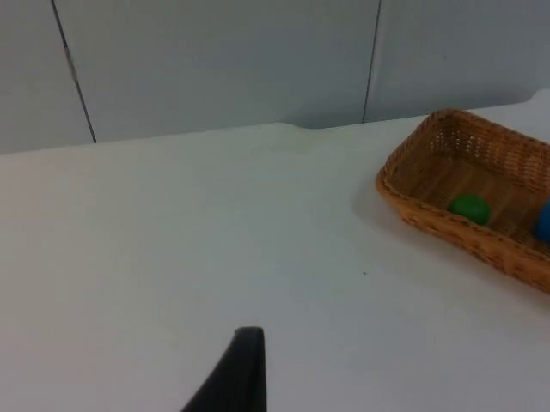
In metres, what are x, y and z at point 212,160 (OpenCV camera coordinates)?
(-0.091, -0.077, 0.726)

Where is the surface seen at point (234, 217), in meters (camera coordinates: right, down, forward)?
(-0.054, 0.003, 0.643)

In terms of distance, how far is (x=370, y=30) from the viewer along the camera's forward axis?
28.49 inches

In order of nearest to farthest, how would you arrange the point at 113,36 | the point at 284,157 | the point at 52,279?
the point at 52,279 → the point at 113,36 → the point at 284,157

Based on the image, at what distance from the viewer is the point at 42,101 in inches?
27.32

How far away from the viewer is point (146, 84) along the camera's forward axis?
2.329ft

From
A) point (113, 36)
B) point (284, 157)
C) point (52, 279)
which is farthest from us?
point (284, 157)

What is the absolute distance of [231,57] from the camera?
70.9 cm

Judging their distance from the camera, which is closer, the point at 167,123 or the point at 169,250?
the point at 169,250

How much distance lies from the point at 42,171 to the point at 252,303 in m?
0.36

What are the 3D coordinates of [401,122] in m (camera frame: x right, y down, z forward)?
(0.186, -0.141, 0.797)

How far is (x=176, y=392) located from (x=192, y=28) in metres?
0.44

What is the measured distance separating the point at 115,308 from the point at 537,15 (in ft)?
2.27

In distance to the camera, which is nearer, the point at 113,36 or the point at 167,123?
the point at 113,36

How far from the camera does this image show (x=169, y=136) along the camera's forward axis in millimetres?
768

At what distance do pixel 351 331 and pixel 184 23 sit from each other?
1.397 ft

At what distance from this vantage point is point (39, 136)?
72.8 centimetres

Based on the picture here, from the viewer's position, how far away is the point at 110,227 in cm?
62.9

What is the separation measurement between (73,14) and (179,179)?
0.23 meters

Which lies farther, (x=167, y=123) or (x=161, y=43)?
(x=167, y=123)

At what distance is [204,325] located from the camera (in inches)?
20.84

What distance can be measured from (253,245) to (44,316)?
0.23 metres

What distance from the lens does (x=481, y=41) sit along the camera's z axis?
0.77m
